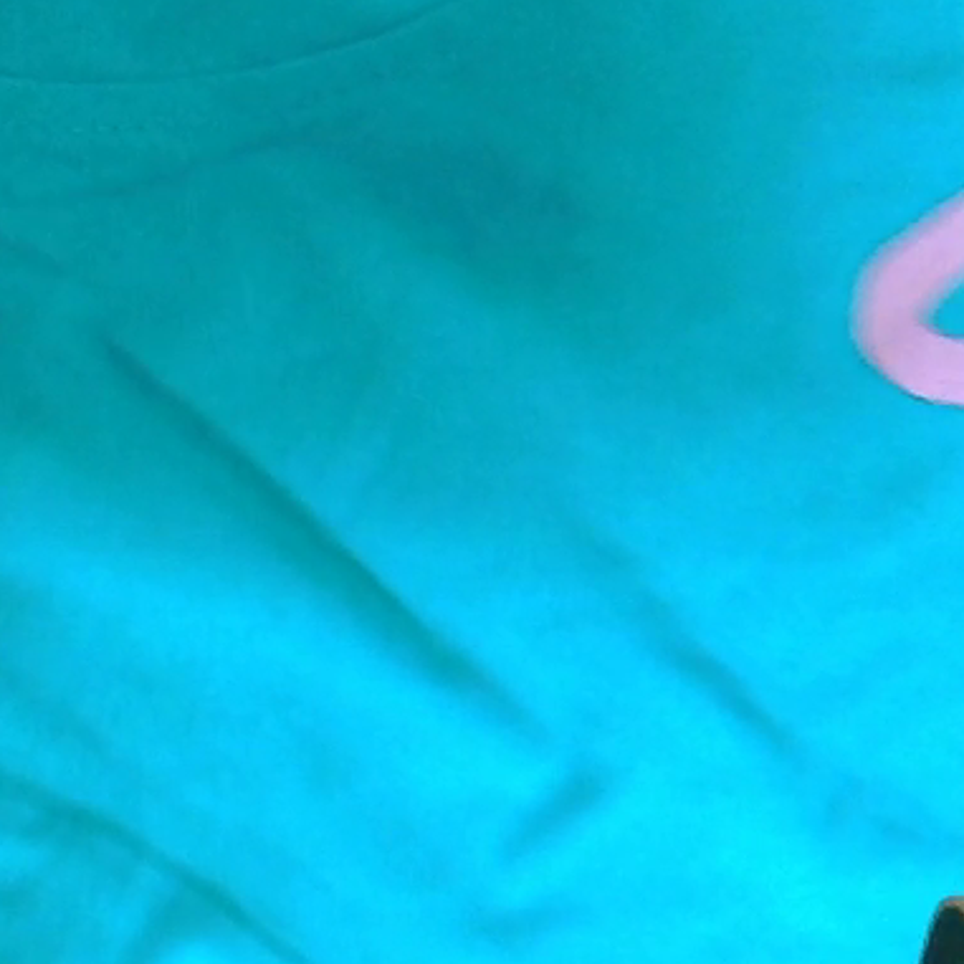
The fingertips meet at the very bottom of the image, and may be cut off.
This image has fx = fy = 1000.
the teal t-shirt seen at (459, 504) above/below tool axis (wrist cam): 0.016 m up
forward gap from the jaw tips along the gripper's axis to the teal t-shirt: 0.070 m
